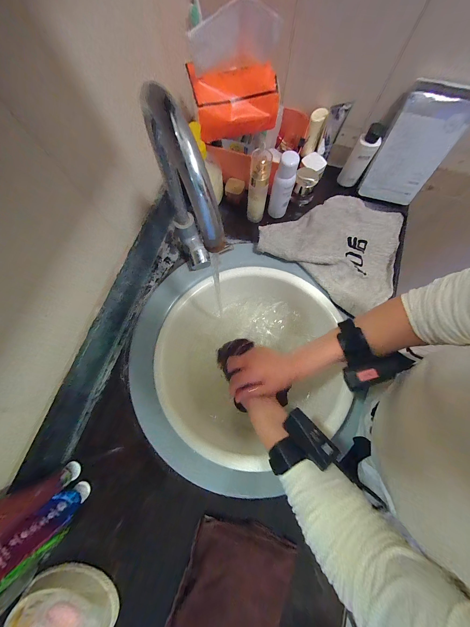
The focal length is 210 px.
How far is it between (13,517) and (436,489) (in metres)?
0.497

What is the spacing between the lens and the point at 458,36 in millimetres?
369

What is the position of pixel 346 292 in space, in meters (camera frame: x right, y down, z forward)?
(0.241, -0.046, 0.462)

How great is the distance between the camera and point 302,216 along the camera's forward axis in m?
0.519

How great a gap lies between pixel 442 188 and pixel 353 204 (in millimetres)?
266

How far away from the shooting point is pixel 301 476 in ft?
0.880

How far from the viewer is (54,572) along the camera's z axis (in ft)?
1.138

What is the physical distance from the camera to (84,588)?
0.339 m

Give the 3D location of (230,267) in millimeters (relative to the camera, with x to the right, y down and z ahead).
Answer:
(-11, -103, 481)

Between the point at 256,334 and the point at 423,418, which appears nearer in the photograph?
the point at 423,418

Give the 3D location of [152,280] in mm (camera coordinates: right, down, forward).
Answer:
(-189, -77, 492)

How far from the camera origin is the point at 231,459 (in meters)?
0.351

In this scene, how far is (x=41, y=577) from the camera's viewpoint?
33.7 centimetres

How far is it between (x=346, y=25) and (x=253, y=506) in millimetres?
815

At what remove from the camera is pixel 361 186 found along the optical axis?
530mm

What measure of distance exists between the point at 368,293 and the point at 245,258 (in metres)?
0.282

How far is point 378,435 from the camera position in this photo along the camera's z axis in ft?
1.030

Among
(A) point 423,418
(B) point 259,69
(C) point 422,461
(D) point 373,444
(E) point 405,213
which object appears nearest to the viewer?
(C) point 422,461

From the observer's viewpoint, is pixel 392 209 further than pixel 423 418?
Yes

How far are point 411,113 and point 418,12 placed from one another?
0.131 meters

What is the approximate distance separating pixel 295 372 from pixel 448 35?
24.46 inches

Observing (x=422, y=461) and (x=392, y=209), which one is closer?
(x=422, y=461)

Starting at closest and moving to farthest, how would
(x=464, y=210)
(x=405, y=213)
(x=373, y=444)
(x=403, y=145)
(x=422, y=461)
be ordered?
(x=422, y=461)
(x=373, y=444)
(x=403, y=145)
(x=405, y=213)
(x=464, y=210)
